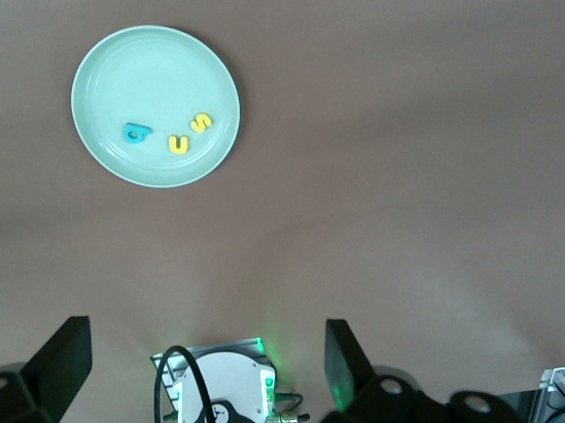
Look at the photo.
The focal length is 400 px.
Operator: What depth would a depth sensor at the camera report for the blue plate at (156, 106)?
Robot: 19.5 in.
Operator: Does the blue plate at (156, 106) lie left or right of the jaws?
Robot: Left.
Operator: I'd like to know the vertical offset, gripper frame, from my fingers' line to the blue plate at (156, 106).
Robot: Up: 4.5 in.
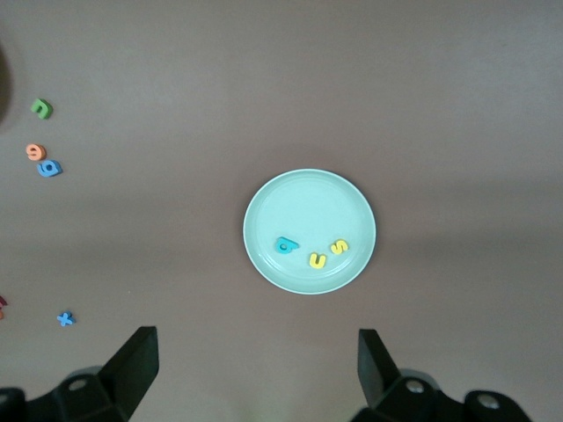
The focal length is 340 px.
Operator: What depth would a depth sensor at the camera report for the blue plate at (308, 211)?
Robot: 20.7 in.
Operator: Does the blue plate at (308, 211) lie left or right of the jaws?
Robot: Right.
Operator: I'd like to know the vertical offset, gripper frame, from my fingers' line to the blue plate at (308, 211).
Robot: Up: 0.8 in.
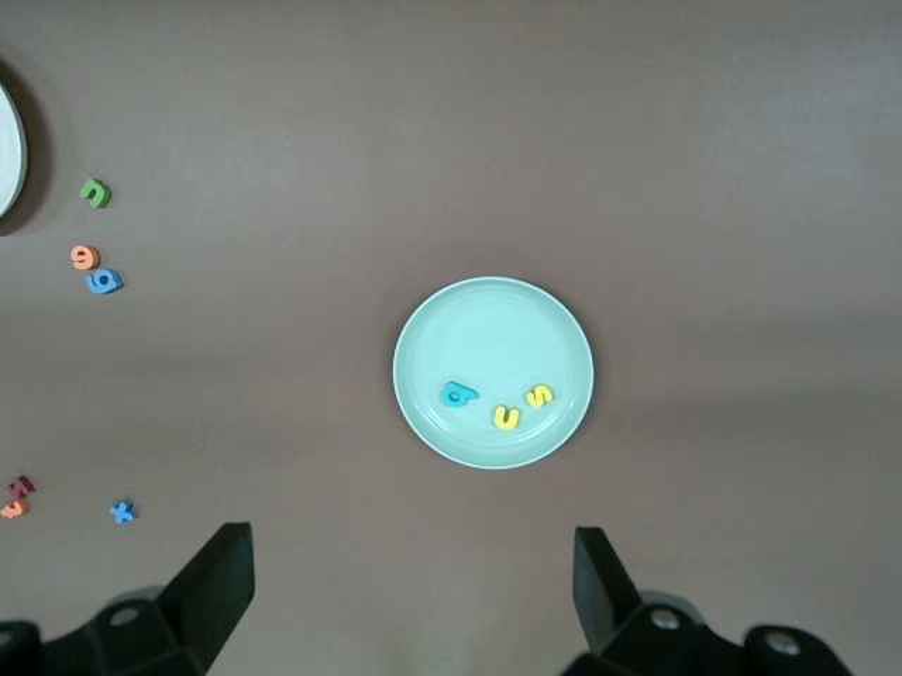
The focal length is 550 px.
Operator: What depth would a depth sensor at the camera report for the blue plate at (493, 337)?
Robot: 21.9 in.
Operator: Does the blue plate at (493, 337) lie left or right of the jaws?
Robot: Right.
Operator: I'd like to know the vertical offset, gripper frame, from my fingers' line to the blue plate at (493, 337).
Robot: Up: 0.7 in.
